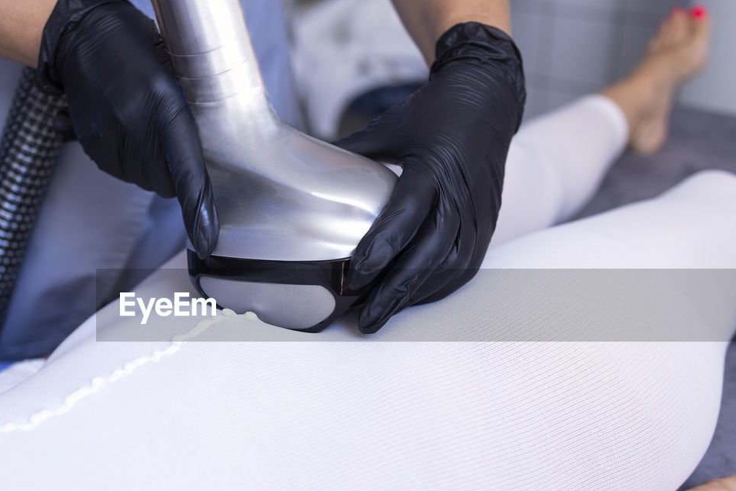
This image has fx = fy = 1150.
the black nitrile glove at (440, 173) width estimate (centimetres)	9.4
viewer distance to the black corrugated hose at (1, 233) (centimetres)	76.5
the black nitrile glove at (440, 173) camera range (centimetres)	62.0
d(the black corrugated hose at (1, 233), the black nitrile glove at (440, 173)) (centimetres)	30.5
